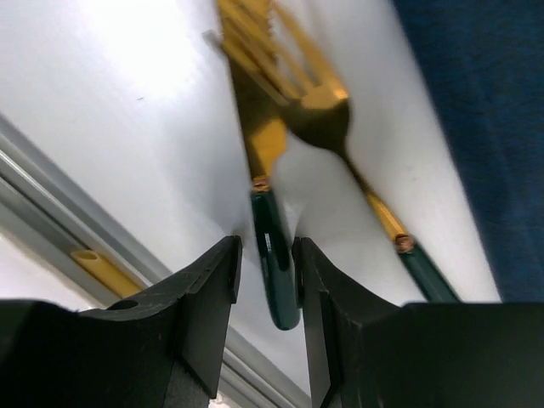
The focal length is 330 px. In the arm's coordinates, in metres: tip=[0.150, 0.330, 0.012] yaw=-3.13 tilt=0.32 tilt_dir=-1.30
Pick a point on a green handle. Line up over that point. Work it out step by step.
Green handle: pixel (274, 255)
Going straight down, the gripper lands at: (266, 244)
Error right in the image ≈ 0.004 m
Error up in the image ≈ 0.000 m
Image right, in the arm's axes = (cos(yaw), sin(yaw)) = (cos(-3.13), sin(-3.13)) = (-1.000, -0.012)
Image up, in the arm's axes = (-sin(yaw), cos(yaw)) = (0.012, -1.000)
Move = error right × image right + error up × image up = 0.004 × (-1.000, -0.012) + 0.000 × (0.012, -1.000) = (-0.004, 0.000) m
Target = tip + move = (0.150, 0.330) + (-0.004, 0.000) = (0.146, 0.330) m
Distance to move = √((-0.004)² + 0.000²) = 0.004 m
Already lined up (within 0.02 m)? 0.004 < 0.02, so yes
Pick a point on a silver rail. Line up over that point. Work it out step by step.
Silver rail: pixel (51, 195)
Going straight down, the gripper lands at: (266, 244)
Error right in the image ≈ -0.095 m
Error up in the image ≈ 0.021 m
Image right, in the arm's axes = (cos(yaw), sin(yaw)) = (cos(-3.13), sin(-3.13)) = (-1.000, -0.012)
Image up, in the arm's axes = (-sin(yaw), cos(yaw)) = (0.012, -1.000)
Move = error right × image right + error up × image up = -0.095 × (-1.000, -0.012) + 0.021 × (0.012, -1.000) = (0.095, -0.020) m
Target = tip + move = (0.150, 0.330) + (0.095, -0.020) = (0.245, 0.310) m
Distance to move = √(0.095² + (-0.020)²) = 0.097 m
Already lined up (within 0.02 m)? 0.097 ≥ 0.02, so no
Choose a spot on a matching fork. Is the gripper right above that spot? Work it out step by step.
Matching fork: pixel (319, 119)
Going straight down, the gripper lands at: (266, 244)
Error right in the image ≈ 0.020 m
Error up in the image ≈ 0.059 m
Image right, in the arm's axes = (cos(yaw), sin(yaw)) = (cos(-3.13), sin(-3.13)) = (-1.000, -0.012)
Image up, in the arm's axes = (-sin(yaw), cos(yaw)) = (0.012, -1.000)
Move = error right × image right + error up × image up = 0.020 × (-1.000, -0.012) + 0.059 × (0.012, -1.000) = (-0.019, -0.059) m
Target = tip + move = (0.150, 0.330) + (-0.019, -0.059) = (0.131, 0.271) m
Distance to move = √((-0.019)² + (-0.059)²) = 0.062 m
Lined up (within 0.02 m)? 0.062 ≥ 0.02, so no
